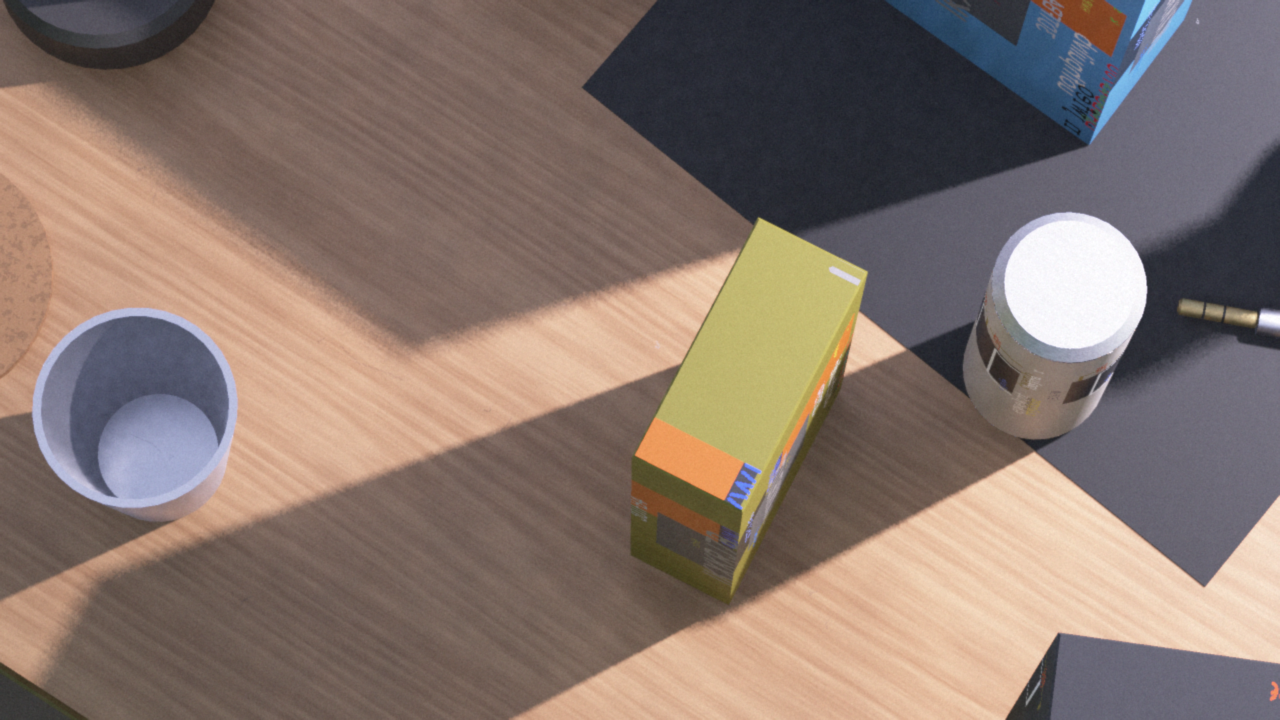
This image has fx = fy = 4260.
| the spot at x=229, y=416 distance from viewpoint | 1.50 metres |
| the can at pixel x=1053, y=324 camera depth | 1.45 metres |
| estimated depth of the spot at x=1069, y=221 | 1.46 metres |
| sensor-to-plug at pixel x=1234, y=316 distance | 1.58 metres |
